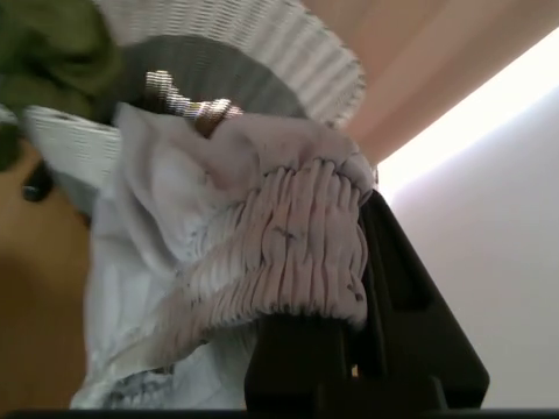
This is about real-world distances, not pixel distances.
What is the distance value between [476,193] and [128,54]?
2.359ft

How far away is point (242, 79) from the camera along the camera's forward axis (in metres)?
0.77

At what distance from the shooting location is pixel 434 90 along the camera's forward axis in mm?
910

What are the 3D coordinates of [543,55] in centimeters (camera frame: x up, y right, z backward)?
(32.7, 55.8, -74.8)

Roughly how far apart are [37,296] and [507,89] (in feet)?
3.40

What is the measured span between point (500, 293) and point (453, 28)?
1.816 ft

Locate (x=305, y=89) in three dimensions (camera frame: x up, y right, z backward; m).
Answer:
(0.240, 0.054, -0.750)

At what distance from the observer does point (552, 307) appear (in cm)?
57.1

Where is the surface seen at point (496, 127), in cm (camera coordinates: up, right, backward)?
(18.5, 48.7, -80.5)

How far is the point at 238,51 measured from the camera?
720 millimetres

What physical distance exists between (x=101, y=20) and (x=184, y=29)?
0.718 ft

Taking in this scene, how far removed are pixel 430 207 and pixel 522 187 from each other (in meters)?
0.24

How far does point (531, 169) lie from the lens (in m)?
0.69

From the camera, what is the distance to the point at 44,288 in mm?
716

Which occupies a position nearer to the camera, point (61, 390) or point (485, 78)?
point (61, 390)

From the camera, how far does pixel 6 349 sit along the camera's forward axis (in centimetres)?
66.0

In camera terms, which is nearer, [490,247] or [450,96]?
[490,247]

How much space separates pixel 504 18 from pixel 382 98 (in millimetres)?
312

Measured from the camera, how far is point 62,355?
689 millimetres

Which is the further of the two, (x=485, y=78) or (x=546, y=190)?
(x=485, y=78)

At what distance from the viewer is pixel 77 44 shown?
41.6 centimetres
